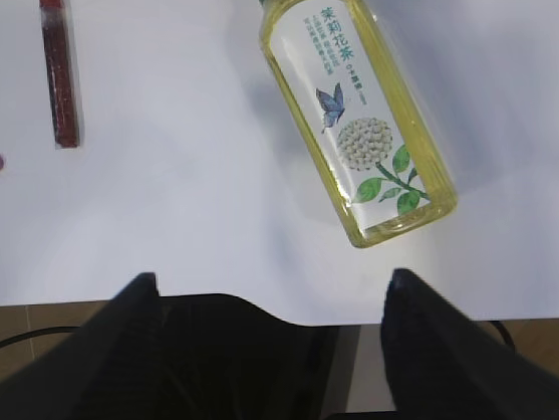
camera depth of pixel (488,245) - 29.1cm.
pixel (101,161) observed depth - 34.6cm.
depth reading for pixel (36,10) - 34.4cm.
pixel (101,161) to pixel (488,245) dist - 25.8cm.
depth to pixel (244,208) - 32.4cm.
pixel (112,178) camera distance - 34.5cm.
